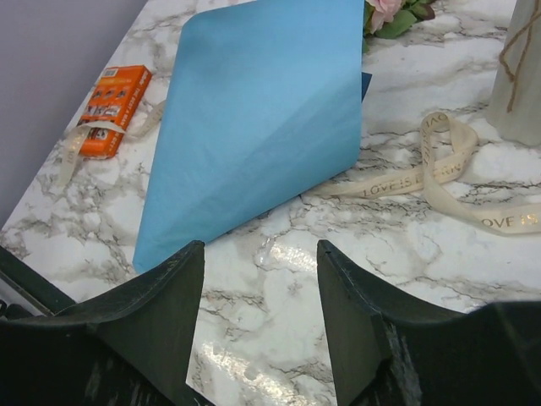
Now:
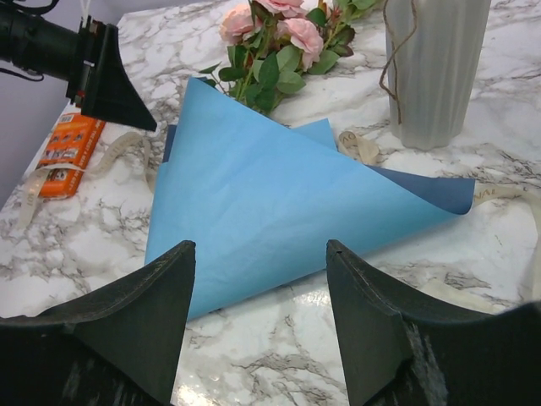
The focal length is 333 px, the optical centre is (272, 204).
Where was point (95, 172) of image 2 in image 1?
[136, 134]
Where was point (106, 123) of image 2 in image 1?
[150, 81]
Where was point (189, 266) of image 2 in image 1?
on the gripper
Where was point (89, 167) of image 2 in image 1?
[130, 128]
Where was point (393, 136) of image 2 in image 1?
[488, 124]
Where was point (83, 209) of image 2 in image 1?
[122, 172]
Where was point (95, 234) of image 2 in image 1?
[133, 201]
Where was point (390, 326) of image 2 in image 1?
on the gripper
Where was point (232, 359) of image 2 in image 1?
[271, 361]
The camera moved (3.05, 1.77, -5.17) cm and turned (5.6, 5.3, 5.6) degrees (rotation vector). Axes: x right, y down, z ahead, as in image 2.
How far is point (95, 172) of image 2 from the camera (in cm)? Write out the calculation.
In image 1: (136, 134)
Lens distortion: small
Without the rotation = (136, 134) rotated by (-5.6, -5.3, -5.6) degrees = (96, 181)
Shift in y = 181 − 172 = 9 px, too small to triangulate
Depth ≈ 58.8 cm
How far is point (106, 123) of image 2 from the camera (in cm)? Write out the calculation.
In image 1: (150, 81)
Lens distortion: small
Without the rotation = (150, 81) rotated by (-5.6, -5.3, -5.6) degrees = (108, 127)
Shift in y = 127 − 123 = 4 px, too small to triangulate
Depth ≈ 64.3 cm
